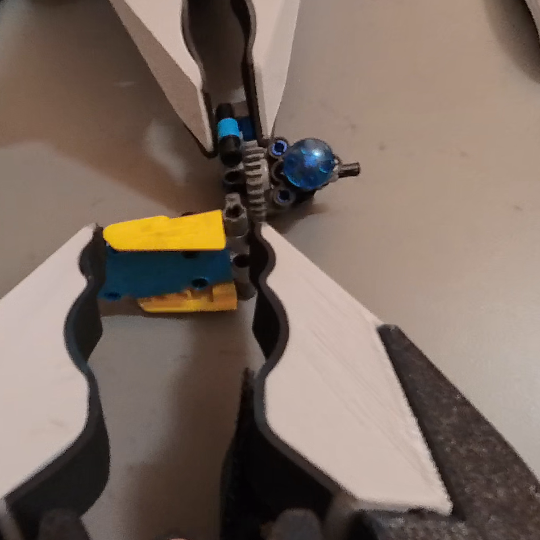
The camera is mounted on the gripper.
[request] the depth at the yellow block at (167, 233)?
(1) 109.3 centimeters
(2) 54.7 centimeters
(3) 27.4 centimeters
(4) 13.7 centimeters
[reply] 4
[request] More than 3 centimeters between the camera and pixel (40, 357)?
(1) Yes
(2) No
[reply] 1
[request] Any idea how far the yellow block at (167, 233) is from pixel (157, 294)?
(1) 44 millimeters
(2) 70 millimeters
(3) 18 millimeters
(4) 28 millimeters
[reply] 4
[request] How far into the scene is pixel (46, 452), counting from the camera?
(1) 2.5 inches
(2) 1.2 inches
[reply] 1
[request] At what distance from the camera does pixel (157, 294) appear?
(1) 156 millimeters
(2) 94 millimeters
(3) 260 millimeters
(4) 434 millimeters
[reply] 1
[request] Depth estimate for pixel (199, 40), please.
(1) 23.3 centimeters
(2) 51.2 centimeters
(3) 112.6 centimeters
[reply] 1
